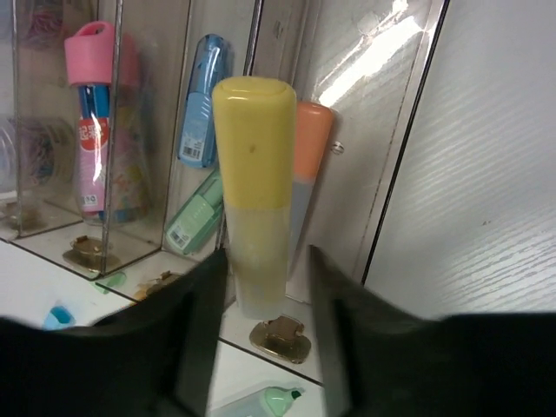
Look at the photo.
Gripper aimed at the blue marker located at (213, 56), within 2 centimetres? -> no
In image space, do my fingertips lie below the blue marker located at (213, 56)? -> yes
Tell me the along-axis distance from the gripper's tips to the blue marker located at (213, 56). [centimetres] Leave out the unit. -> 13.0
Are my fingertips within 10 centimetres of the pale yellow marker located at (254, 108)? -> yes
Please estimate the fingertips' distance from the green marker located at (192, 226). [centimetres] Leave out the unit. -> 10.4
